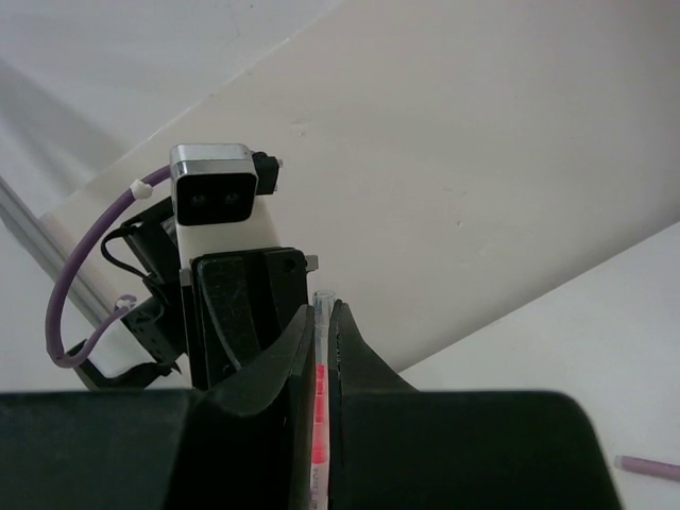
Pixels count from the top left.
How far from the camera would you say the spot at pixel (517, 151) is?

Somewhere near 26.0 inches.

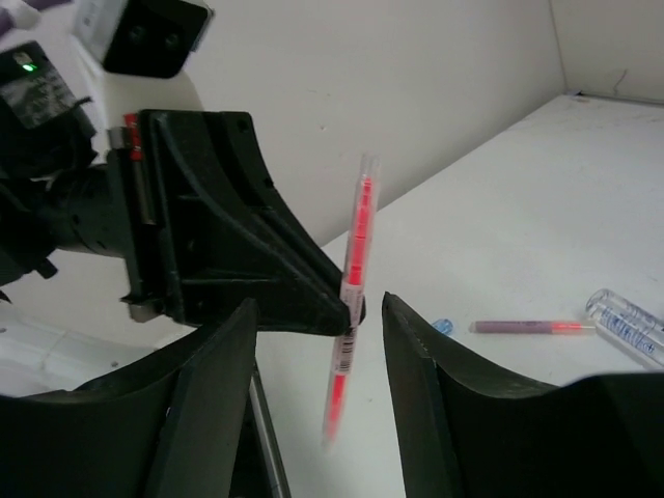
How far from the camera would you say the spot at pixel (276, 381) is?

Somewhere near 21.2 inches.

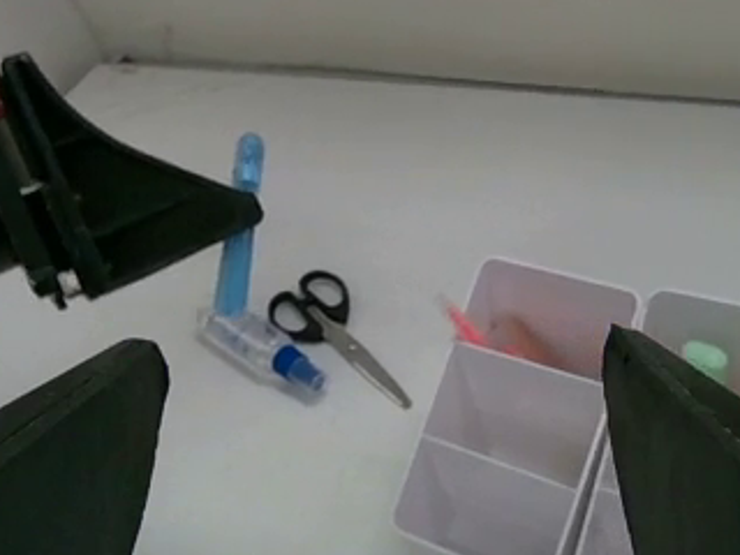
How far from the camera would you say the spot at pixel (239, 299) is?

Somewhere near 16.6 inches.

